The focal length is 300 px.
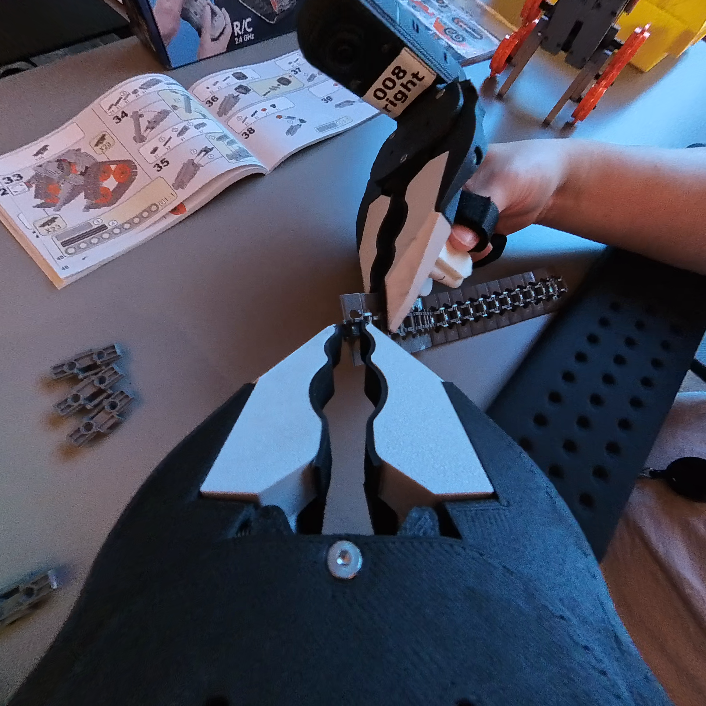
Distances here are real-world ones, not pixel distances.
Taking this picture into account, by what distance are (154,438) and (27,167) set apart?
24.6cm

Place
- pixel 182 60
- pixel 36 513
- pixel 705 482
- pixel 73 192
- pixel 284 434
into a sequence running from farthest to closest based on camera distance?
pixel 182 60 > pixel 73 192 > pixel 705 482 > pixel 36 513 > pixel 284 434

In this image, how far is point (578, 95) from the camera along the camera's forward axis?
33.7 centimetres

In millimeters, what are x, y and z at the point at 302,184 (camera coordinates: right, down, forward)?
(-46, -153, 269)

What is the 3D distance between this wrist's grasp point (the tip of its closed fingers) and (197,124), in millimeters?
241

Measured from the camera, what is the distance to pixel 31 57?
28.0 cm

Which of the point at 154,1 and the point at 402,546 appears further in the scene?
the point at 154,1

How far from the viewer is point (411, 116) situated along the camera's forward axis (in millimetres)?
201

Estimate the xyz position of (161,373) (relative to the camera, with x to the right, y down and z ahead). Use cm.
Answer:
(-12.7, 1.4, 19.7)

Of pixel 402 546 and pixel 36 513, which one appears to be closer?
pixel 402 546

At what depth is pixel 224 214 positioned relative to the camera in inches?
9.70

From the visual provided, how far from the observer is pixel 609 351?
0.738 ft

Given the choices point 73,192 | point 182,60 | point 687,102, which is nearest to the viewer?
point 73,192

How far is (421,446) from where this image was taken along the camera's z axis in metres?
0.075

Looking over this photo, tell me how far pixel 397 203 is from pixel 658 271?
9.98 inches

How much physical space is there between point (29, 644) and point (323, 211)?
321mm

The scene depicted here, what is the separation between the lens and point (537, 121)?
348 millimetres

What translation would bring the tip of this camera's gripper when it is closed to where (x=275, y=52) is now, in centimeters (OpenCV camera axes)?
(-8.4, -31.7, 17.4)

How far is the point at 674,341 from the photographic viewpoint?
23.5 cm

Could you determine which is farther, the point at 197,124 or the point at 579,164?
the point at 197,124

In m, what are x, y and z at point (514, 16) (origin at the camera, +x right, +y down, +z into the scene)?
(0.230, -0.480, 0.423)

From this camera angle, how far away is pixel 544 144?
21.0cm

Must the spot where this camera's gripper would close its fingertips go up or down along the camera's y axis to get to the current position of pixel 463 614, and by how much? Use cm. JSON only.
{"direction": "down", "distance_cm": 5.3}

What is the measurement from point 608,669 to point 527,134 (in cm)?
44.8

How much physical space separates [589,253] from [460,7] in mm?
410

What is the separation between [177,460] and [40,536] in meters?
0.171

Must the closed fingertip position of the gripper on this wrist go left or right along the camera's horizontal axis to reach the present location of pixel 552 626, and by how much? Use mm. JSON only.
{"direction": "right", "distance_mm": 29}
